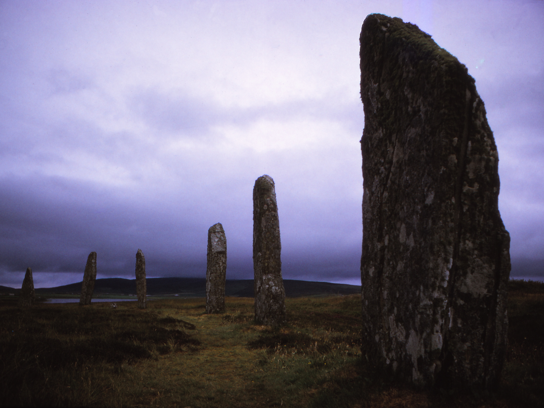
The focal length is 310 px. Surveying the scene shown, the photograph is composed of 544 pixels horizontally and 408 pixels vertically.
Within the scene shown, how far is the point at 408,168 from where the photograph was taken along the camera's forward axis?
15.2 ft

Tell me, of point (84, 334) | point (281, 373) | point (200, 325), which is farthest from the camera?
point (200, 325)

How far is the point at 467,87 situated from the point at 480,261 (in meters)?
2.31

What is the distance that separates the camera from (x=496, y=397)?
3733 millimetres

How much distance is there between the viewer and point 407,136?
4725 millimetres

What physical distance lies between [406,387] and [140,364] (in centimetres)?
509

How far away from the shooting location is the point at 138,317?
1298cm

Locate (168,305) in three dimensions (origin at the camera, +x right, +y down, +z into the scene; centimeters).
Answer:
(-877, 859, 2633)

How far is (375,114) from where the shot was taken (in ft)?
18.4

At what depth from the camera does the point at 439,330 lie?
396 centimetres

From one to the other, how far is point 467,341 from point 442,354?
346mm

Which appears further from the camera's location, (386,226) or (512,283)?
(512,283)

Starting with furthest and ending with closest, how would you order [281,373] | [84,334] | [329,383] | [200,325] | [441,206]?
[200,325] > [84,334] > [281,373] > [329,383] > [441,206]

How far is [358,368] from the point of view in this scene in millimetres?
5065

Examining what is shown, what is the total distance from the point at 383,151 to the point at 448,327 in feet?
9.25

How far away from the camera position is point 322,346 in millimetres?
7467

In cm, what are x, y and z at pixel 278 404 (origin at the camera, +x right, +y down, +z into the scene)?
(10, 301, 468)

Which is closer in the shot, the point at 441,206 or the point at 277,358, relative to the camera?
the point at 441,206

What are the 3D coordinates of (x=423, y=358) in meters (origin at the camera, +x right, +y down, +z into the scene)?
(1.97, 2.00, 4.06)

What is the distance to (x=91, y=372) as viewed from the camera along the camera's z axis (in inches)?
198

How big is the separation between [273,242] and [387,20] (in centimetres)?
838

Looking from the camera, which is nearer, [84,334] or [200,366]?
[200,366]

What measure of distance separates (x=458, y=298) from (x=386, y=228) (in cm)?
144
